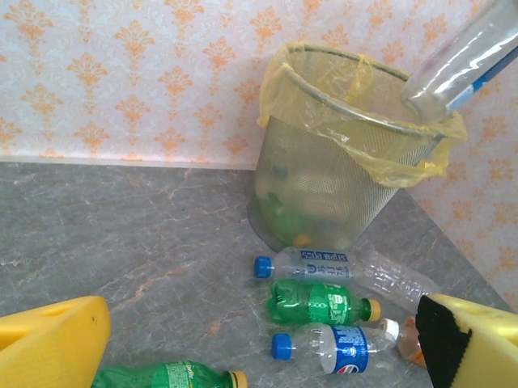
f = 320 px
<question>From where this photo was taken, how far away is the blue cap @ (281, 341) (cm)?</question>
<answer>I'd say 38.7 cm.</answer>
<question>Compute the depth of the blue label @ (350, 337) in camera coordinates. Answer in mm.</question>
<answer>Close to 392 mm.</answer>
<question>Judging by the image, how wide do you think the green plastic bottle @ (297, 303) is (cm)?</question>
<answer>I'd say 5.1 cm.</answer>
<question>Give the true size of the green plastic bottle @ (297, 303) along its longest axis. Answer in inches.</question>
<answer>My estimate is 6.3 in.</answer>
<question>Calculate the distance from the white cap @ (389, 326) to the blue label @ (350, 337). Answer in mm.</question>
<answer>Roughly 83 mm.</answer>
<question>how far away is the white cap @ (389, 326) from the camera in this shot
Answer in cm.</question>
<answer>It's about 43.8 cm away.</answer>
